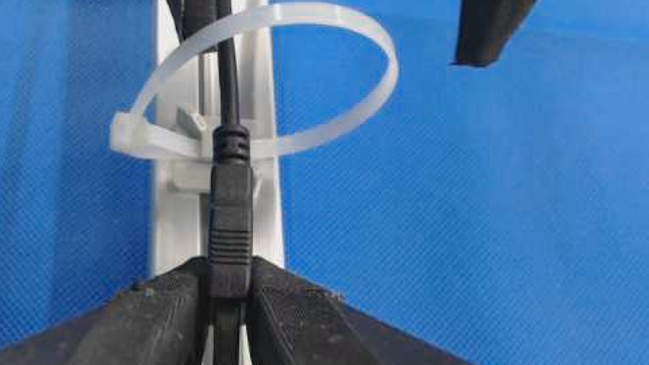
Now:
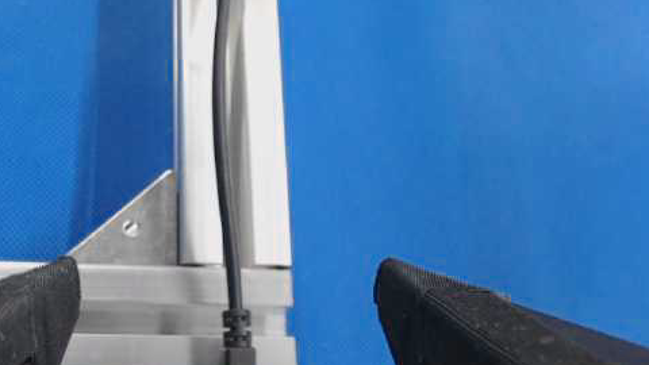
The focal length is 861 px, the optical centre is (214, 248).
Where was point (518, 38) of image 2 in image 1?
[636, 360]
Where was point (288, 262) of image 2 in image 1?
out of view
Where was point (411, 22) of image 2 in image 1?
[487, 345]
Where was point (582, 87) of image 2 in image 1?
out of view
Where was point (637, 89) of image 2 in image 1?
out of view
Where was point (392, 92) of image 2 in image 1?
out of view
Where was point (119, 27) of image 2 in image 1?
out of view
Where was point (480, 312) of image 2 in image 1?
on the gripper
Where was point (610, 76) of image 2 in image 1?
out of view
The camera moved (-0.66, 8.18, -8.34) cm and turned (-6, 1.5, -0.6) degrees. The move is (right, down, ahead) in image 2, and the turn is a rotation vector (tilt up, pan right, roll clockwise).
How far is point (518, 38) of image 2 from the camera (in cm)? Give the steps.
Same point in image 1: (636, 360)
Lens distortion: small
With the camera's turn undone = (636, 360) rotated by (6, -1.5, 0.6) degrees = (604, 273)
Parallax in y = 273 − 38 = 235 px
Pixels from centre = 273 − 248 = 25 px
Depth = (focal length × move down − pixels from centre × move ahead) / parallax = (861 × 8.18 − 25 × (-8.34)) / 235 = (7042.98 − (-208.5)) / 235 = 7251.48 / 235 = 30.9 cm
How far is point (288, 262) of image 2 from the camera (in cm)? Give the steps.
Same point in image 1: out of view, so can't triangulate
Estimated depth ≈ 22.9 cm
